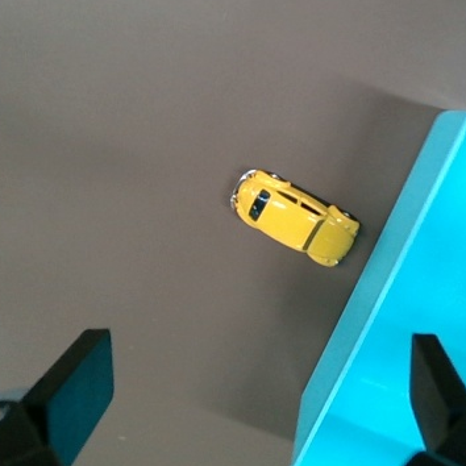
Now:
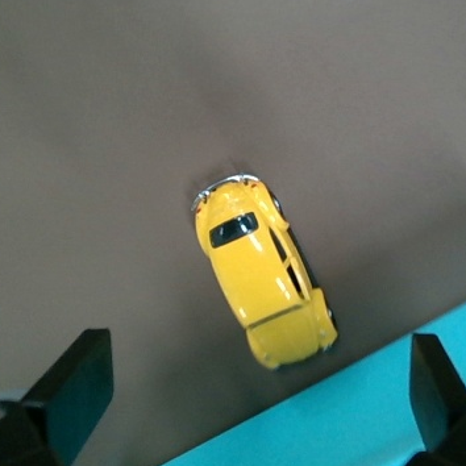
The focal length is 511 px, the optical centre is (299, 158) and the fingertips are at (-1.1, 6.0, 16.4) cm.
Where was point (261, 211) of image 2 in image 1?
[267, 185]
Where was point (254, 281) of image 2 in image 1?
[291, 224]
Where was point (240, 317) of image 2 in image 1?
[299, 249]
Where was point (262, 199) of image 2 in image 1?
[264, 179]
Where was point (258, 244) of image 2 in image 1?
[278, 203]
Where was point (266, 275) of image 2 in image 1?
[293, 216]
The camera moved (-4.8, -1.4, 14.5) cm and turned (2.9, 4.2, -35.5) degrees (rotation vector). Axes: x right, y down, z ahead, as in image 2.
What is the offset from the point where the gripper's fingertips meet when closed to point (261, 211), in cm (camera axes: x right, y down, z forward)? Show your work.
Match in image 1: (267, 185)
Lens distortion: small
Without the rotation = (267, 185) rotated by (-2.9, -4.2, 35.5) degrees = (214, 174)
Disparity in x = 214 - 261 = -47 px
Pixels from centre = 214 - 299 = -85 px
Depth = (focal length * move right - pixels from centre * move ahead) / disparity = (511 * (-4.8) - (-85) * 14.5) / (-47) = (-2452.8 - (-1232.5)) / (-47) = -1220.3 / (-47) = 26.0 cm
Right of the camera = (x - centre x) * depth / focal length = (261 - 299) * 26.0 / 511 = -1.9 cm
Down from the camera = (y - centre y) * depth / focal length = (211 - 158) * 26.0 / 511 = 2.7 cm
Offset = (right, down, depth) - fingertips = (-1.9, 2.7, 26.0) - (-1.1, 6.0, 16.4) = (-0.8, -3.3, 9.6) cm
If I closed now, would that point be between the fingertips? no
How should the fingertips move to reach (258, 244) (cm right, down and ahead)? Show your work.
Match in image 1: (278, 203)
Lens distortion: small
Without the rotation = (278, 203) rotated by (-2.9, -4.2, 35.5) degrees = (212, 196)
Disparity in y = 196 - 244 = -48 px
Pixels from centre = 196 - 158 = 38 px
Depth = (focal length * move down - pixels from centre * move ahead) / disparity = (511 * (-1.4) - 38 * 14.5) / (-48) = (-715.4 - 551) / (-48) = -1266.4 / (-48) = 26.4 cm
Right of the camera = (x - centre x) * depth / focal length = (258 - 299) * 26.4 / 511 = -2.1 cm
Down from the camera = (y - centre y) * depth / focal length = (244 - 158) * 26.4 / 511 = 4.4 cm
Offset = (right, down, depth) - fingertips = (-2.1, 4.4, 26.4) - (-1.1, 6.0, 16.4) = (-1.0, -1.6, 10.0) cm
If I closed now, would that point be between the fingertips? no
